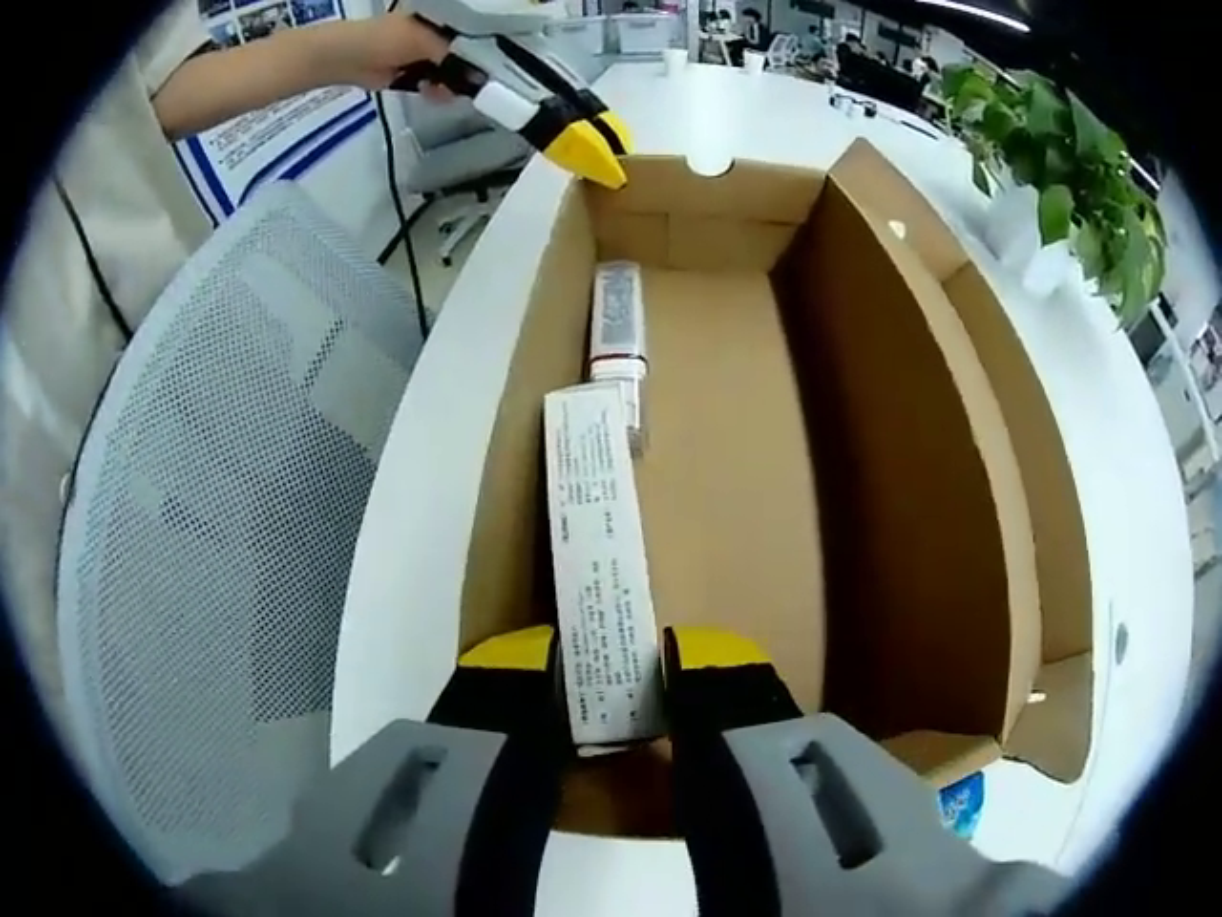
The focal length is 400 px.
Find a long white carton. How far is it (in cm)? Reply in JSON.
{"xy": [608, 631], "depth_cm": 10.2}
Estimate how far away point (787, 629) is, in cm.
15.1
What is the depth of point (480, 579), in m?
0.099
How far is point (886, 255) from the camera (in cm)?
13.8
